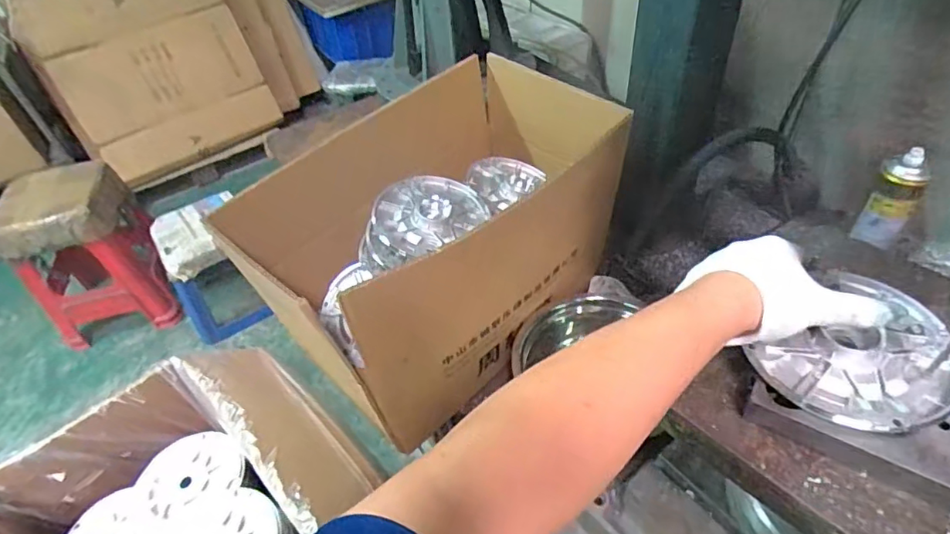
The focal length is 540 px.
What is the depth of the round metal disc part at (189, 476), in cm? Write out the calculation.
Opposite edges: (135, 482), (243, 482)
Physical size ≈ 13.9 cm
Apparent size = 243 - 135 = 108 px
Depth = focal length · physical size / apparent size = 540 · 13.9 / 108 = 69.5 cm
